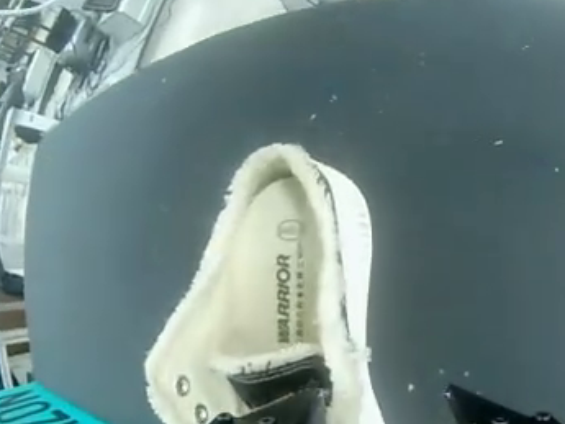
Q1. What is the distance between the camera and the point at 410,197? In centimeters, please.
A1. 19.0 cm

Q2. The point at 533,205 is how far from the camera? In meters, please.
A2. 0.156 m

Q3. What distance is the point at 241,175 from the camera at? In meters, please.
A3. 0.189 m

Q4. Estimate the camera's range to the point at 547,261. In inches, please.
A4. 5.8 in

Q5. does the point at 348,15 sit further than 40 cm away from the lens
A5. No

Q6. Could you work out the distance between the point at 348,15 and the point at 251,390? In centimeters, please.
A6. 25.3 cm

